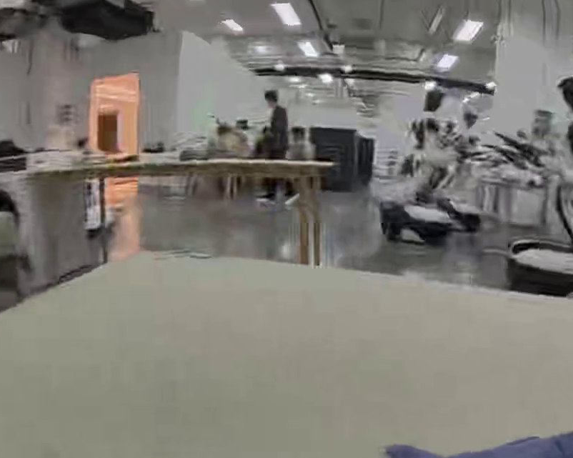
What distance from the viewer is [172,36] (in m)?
6.682

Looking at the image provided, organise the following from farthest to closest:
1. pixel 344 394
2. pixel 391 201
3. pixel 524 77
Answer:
pixel 524 77 → pixel 391 201 → pixel 344 394

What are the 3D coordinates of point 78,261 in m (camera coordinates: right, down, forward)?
(-1.476, 0.168, 2.667)

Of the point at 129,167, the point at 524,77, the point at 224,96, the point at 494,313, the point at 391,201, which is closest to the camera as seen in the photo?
the point at 494,313

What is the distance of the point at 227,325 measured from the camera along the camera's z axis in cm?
75.6

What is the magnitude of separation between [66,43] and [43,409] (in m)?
8.394

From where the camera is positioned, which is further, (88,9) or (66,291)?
(88,9)

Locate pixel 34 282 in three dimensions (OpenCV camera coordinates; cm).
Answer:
(-162.2, 26.3, 230.5)

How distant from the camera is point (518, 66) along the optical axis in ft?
16.734

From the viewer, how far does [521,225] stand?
4.818m

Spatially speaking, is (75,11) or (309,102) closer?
(75,11)

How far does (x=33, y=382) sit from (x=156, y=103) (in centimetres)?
714.4

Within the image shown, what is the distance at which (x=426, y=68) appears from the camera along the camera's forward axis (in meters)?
7.614

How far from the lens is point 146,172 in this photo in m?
2.075

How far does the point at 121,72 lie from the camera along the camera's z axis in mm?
7028

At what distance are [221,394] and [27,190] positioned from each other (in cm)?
231.3

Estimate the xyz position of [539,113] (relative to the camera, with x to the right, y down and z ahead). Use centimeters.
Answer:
(353.1, -184.1, 504.4)

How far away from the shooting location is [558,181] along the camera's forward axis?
7.501 ft

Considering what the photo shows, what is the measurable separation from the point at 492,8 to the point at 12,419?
8463 millimetres

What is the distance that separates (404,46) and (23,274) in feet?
26.237

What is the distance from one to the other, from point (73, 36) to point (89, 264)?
6359mm

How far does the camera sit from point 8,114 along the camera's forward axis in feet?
20.584

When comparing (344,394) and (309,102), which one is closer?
(344,394)
